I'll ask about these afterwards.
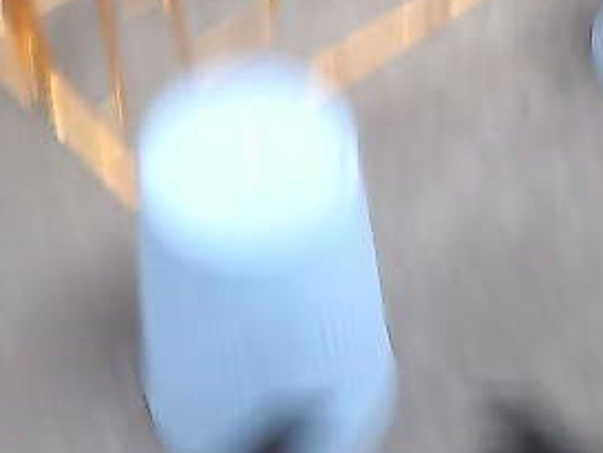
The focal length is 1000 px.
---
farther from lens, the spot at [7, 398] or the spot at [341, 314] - The spot at [7, 398]
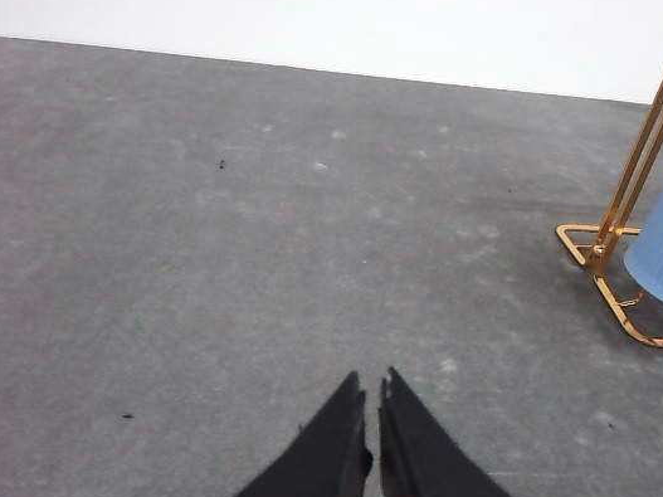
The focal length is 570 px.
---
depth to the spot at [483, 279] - 360mm
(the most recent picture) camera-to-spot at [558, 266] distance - 381mm
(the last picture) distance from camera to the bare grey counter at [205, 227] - 382mm
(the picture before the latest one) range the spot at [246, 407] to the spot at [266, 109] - 92mm
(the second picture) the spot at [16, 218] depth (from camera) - 371mm
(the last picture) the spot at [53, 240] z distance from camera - 355mm
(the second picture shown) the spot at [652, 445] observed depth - 258mm
